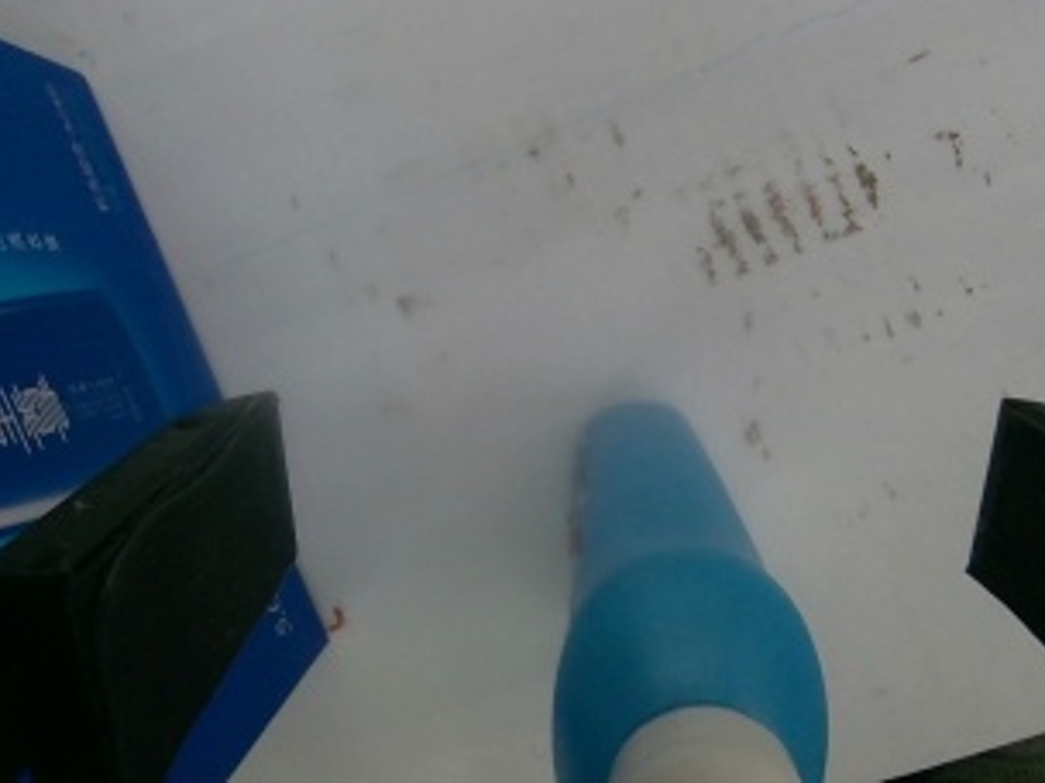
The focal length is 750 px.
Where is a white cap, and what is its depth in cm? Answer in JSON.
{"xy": [702, 743], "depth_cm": 11.6}
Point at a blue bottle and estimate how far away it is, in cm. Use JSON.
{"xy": [689, 691], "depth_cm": 12.7}
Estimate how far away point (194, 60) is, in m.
0.281
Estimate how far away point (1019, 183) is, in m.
0.276
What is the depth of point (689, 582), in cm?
13.9
